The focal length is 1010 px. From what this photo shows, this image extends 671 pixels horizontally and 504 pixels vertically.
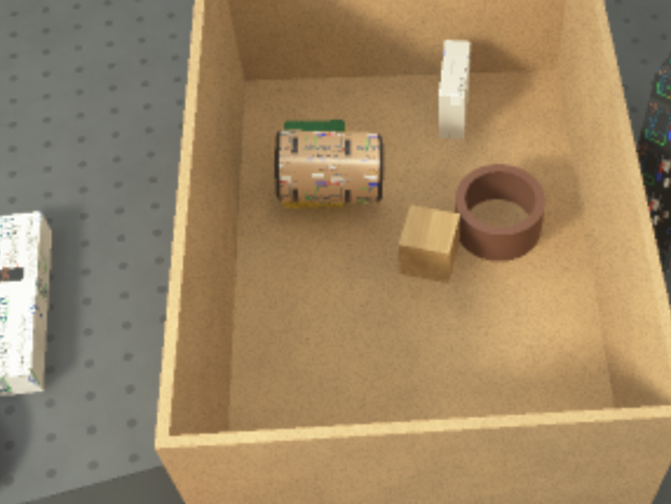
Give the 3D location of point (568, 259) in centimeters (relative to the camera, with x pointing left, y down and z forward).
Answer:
(-25.4, 0.7, 108.5)

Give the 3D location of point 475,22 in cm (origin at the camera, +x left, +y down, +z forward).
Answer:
(-16.5, -26.7, 119.5)

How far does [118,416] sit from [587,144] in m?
0.554

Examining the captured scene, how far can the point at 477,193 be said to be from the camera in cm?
112.2

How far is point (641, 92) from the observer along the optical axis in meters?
1.225

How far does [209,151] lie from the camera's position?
100.9cm

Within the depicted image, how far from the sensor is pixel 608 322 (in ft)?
3.242

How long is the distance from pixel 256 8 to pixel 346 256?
303 millimetres

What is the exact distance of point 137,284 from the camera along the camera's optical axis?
1.115 meters

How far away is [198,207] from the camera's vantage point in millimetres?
932

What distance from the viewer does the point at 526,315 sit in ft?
3.435

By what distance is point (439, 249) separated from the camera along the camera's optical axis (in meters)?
1.040
